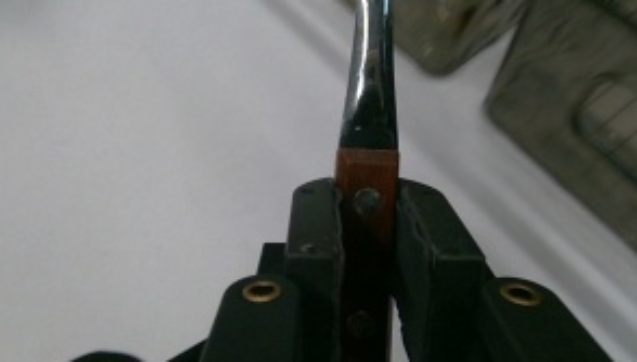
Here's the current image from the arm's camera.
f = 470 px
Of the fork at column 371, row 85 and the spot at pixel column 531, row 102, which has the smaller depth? the fork at column 371, row 85
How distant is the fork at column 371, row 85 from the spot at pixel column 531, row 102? ~0.107 metres
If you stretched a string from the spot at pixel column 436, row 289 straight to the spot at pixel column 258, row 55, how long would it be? ~0.180 metres
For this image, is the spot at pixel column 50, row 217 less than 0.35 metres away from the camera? yep
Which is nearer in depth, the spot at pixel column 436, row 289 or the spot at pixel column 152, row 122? the spot at pixel column 436, row 289
